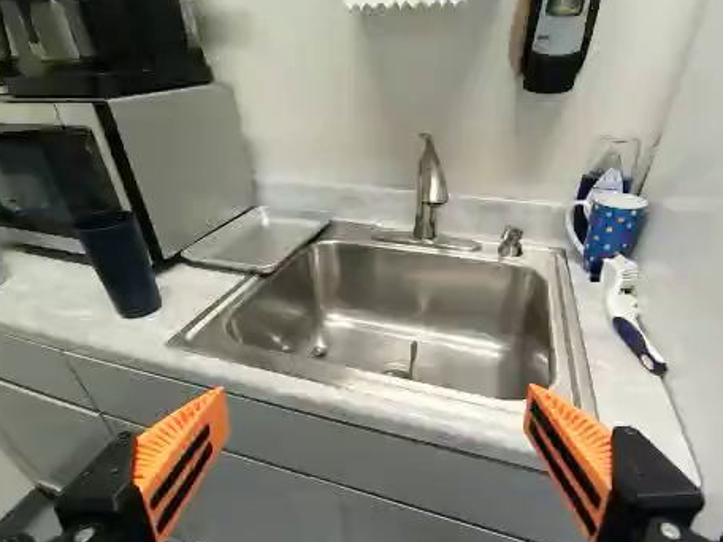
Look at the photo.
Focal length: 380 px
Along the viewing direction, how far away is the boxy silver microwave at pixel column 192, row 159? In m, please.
It's 0.791 m away.
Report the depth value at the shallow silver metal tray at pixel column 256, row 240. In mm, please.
Roughly 917 mm.
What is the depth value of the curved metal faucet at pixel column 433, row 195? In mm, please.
Roughly 810 mm from the viewpoint.
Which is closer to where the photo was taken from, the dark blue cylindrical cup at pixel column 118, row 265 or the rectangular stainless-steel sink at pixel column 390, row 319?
The dark blue cylindrical cup is nearer the lens.
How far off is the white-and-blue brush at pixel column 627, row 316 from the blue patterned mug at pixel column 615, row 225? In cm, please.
Close to 17.9 cm.
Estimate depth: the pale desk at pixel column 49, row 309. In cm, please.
About 67.9 cm.
